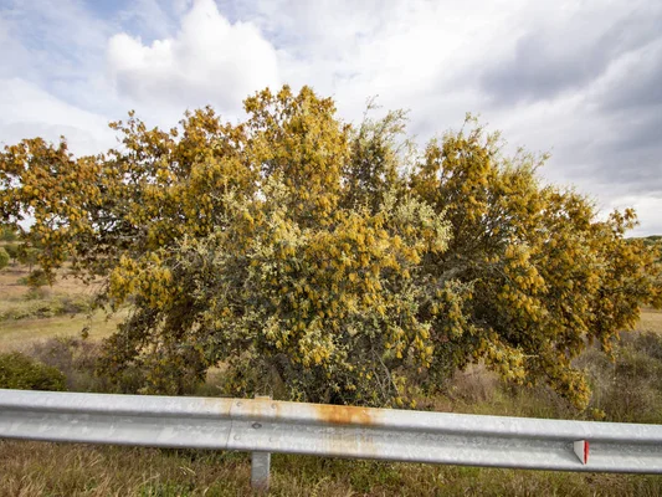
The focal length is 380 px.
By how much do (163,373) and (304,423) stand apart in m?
4.34

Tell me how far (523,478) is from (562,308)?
11.8ft

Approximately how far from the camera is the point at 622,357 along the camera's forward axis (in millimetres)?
11697

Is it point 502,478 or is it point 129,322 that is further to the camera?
point 129,322

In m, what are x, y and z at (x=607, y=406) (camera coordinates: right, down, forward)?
(5.57, 3.19, 7.85)

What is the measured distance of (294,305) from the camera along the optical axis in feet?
15.4

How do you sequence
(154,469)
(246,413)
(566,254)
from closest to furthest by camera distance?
(246,413)
(154,469)
(566,254)

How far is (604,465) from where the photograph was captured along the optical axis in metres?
2.65

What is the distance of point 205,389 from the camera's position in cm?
933

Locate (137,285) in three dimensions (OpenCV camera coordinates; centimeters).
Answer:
(-260, 49, 504)

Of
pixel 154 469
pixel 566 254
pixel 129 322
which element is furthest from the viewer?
pixel 129 322

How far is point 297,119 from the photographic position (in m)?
5.86

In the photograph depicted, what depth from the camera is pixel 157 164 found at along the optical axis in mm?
7175

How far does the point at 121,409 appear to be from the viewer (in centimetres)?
250

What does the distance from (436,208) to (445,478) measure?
4245 millimetres

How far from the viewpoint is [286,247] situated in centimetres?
446

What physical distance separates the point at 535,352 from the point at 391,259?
12.0 feet

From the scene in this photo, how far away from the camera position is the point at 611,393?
27.1 ft

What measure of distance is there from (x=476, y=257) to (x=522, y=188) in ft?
4.19

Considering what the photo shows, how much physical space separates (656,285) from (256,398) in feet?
20.2

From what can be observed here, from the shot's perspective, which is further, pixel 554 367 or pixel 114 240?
pixel 114 240

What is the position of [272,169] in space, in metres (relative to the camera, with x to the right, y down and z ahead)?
(-0.97, -1.31, 6.31)

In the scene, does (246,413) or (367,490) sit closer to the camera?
(246,413)
